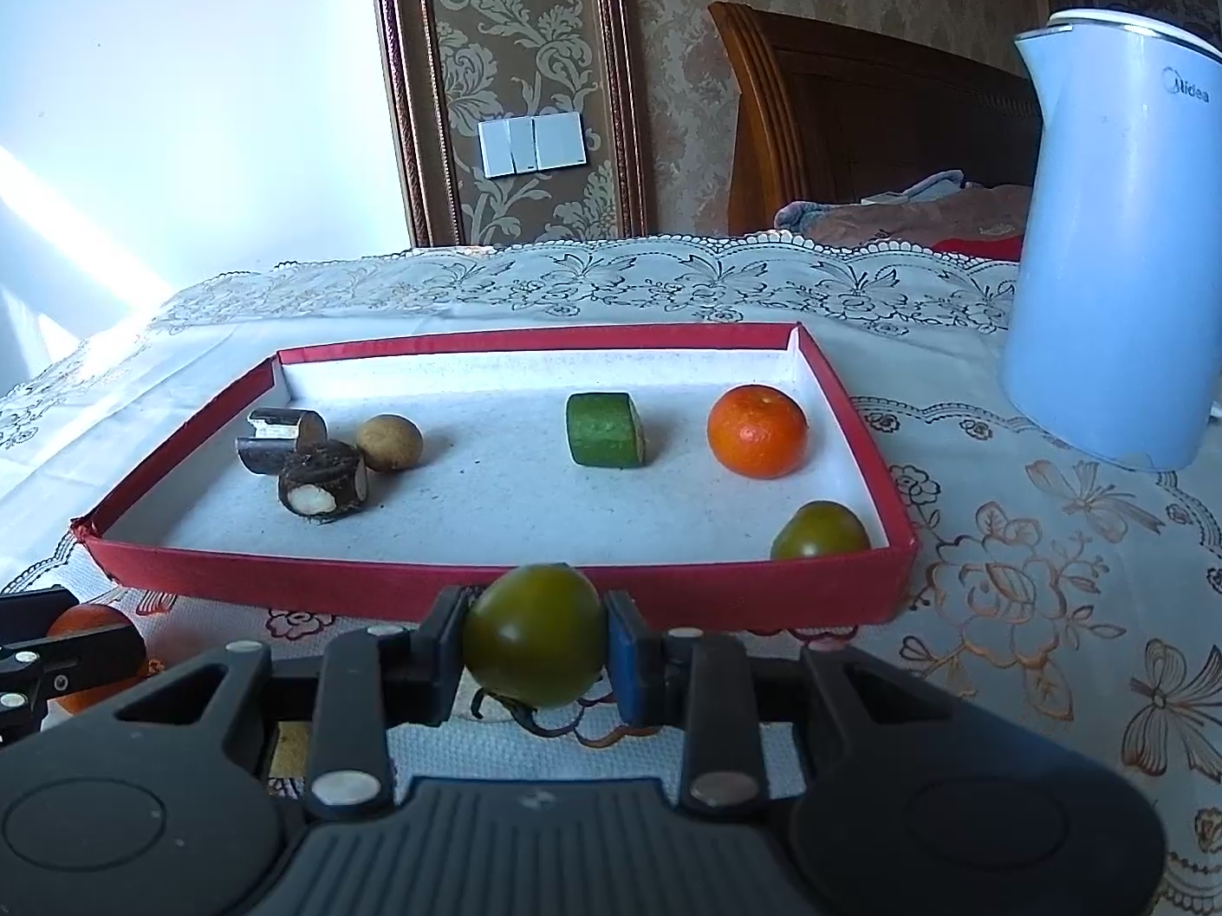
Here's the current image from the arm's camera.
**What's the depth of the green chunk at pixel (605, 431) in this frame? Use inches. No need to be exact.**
11 inches.

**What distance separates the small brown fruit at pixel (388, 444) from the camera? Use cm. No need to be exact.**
29 centimetres.

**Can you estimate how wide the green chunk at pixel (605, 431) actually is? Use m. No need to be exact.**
0.03 metres.

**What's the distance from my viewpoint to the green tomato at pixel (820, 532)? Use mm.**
190 millimetres.

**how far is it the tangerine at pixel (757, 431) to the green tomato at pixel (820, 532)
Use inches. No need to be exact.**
3 inches.

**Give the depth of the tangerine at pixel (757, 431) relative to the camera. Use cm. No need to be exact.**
25 centimetres.

